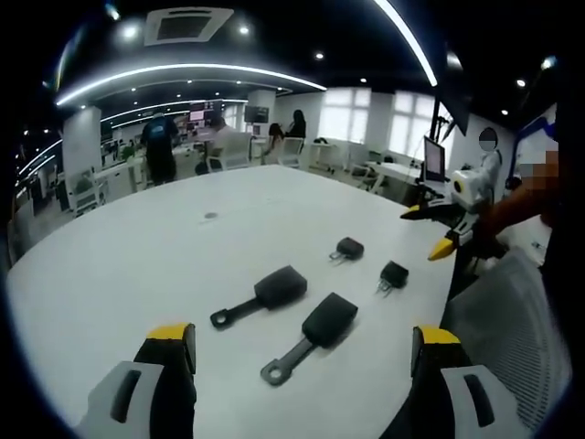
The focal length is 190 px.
Question: Compute the depth difference, the surface at (345, 305) minus the surface at (313, 374). [centimetres] Leave out the unit.
Answer: 6.2

Question: How far is the surface at (165, 202) from where the picture was taken (centimetres)? Leave out the unit.
Answer: 57.5

Question: Say the depth of the surface at (210, 212). [centimetres] Leave out the unit.
Answer: 53.7

Question: Quick check: how far is the surface at (165, 202) from the surface at (313, 374) (centimetres)? Leave out the unit.
Answer: 70.0

Question: Looking at this photo, what's the depth of the surface at (337, 160) (centimetres)? Leave out the unit.
Answer: 436.0

Question: How much distance separates the camera from the surface at (328, 107) (centimetres)? Leave out the unit.
Answer: 466.1

